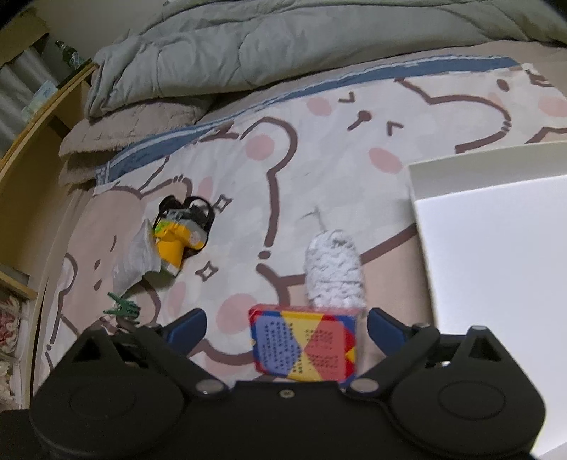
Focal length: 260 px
how far is the rumpled grey quilt located at (283, 42) from the surface at (301, 203) in real life
Give it in millimetres. A rough figure will do. Number only. 390
quick q: the crumpled silver bag located at (136, 258) farther from cam than the white knitted roll located at (335, 272)? Yes.
Please identify which of the rumpled grey quilt located at (283, 42) and the yellow toy located at (177, 244) is nearest the camera. yellow toy
In this picture, how far from the camera is the surface at (138, 234)? Give it in millimetres. A rough figure will do. Number only. 313
For this image, is the shallow white cardboard box located at (496, 247) less than 80 millimetres away from the camera? No.
